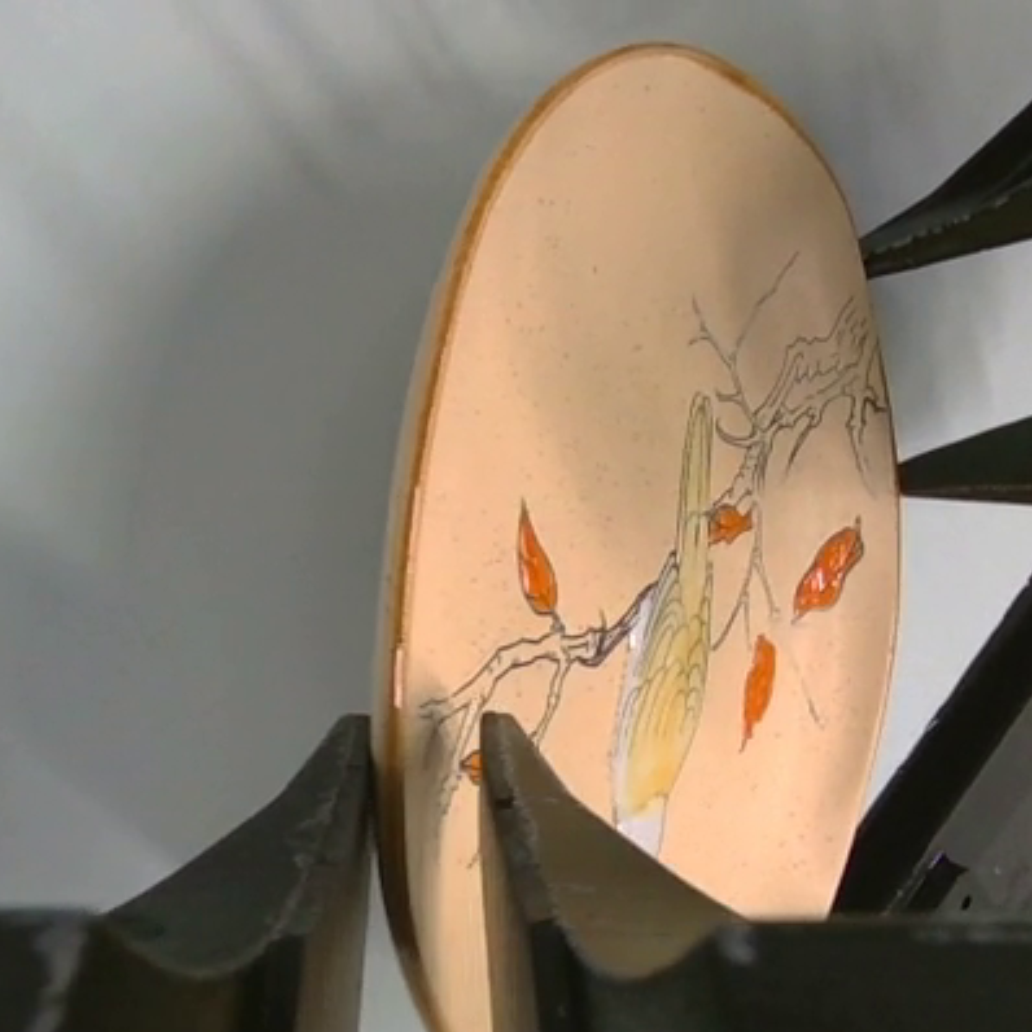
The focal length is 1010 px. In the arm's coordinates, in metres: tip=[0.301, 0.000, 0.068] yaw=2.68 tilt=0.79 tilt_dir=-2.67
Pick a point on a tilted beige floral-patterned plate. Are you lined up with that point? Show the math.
Tilted beige floral-patterned plate: at (639, 512)
Going straight down, the gripper lands at: (424, 725)
Error right in the image ≈ 0.061 m
Error up in the image ≈ 0.023 m
Image right, in the arm's axes = (cos(yaw), sin(yaw)) = (cos(2.68), sin(2.68)) = (-0.895, 0.445)
Image up, in the arm's axes = (-sin(yaw), cos(yaw)) = (-0.445, -0.895)
Move = error right · image right + error up · image up = 0.061 · (-0.895, 0.445) + 0.023 · (-0.445, -0.895) = (-0.065, 0.007) m
Goal = tip + move = (0.301, 0.000) + (-0.065, 0.007) = (0.236, 0.007) m
Distance to move = √((-0.065)² + 0.007²) = 0.065 m
Lined up (within 0.02 m)? 0.065 ≥ 0.02, so no
